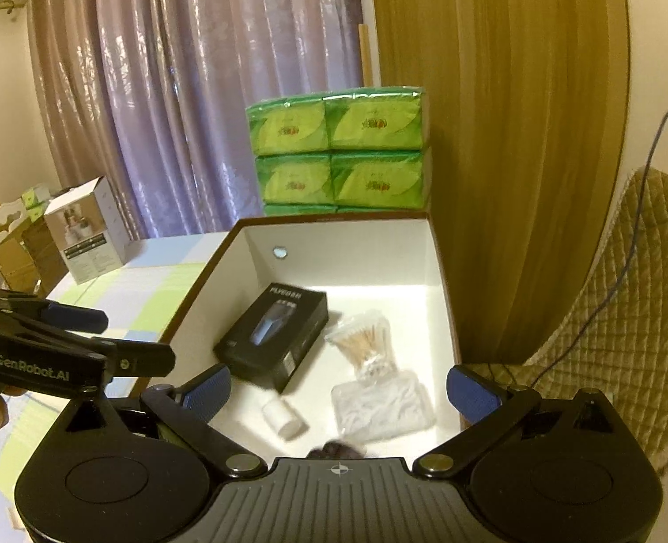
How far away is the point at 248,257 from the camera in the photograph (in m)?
0.450

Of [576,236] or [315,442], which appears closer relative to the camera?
[315,442]

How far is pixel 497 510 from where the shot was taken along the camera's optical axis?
0.127 ft

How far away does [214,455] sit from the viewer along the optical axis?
0.057 meters

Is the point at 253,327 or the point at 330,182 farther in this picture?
the point at 330,182

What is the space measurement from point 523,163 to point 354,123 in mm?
332

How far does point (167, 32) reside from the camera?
3.305 feet

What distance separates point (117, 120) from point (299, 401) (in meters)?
1.649

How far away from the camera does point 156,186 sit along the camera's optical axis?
146.7cm

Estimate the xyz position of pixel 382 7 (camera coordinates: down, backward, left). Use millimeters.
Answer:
(-410, -386, -72)

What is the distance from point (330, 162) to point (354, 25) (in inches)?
38.23

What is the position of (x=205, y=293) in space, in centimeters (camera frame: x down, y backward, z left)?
(2.3, -33.7, 13.8)

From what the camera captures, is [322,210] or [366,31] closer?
[322,210]

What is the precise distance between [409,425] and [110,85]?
5.881 ft

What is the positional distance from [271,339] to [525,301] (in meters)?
0.633

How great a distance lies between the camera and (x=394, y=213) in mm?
395

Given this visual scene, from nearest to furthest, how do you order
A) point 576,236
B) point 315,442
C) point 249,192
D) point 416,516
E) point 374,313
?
point 416,516
point 315,442
point 374,313
point 576,236
point 249,192

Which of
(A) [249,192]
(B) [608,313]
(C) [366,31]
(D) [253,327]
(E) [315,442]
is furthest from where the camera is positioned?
(A) [249,192]

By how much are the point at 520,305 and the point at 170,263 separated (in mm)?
786

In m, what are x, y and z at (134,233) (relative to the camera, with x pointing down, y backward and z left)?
(-0.218, -1.573, 1.094)

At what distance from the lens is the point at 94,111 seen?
1192mm

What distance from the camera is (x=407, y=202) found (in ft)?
1.485

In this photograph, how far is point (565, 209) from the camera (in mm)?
554
